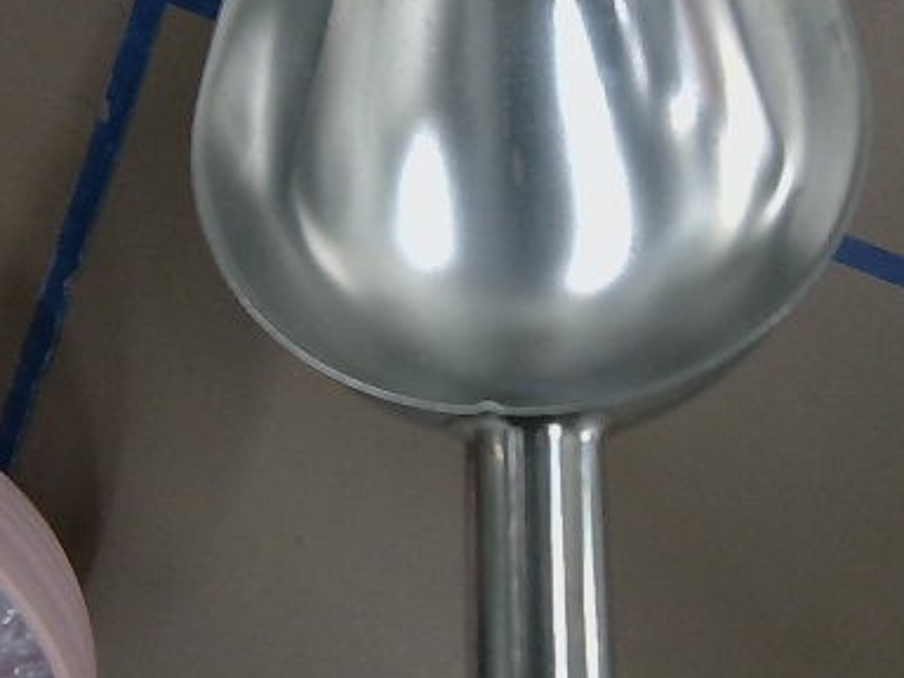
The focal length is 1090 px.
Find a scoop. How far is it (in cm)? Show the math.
Location: (530, 118)
Endpoints: (193, 152), (780, 315)
Apparent span = √((780 - 193)² + (315 - 152)²) = 609 px
True span ≈ 8.9 cm
Distance = focal length × true span / apparent span = 1090 × 8.9 / 609 = 15.9 cm
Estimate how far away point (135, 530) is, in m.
0.381
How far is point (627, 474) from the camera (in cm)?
38.3
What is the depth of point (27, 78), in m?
0.342
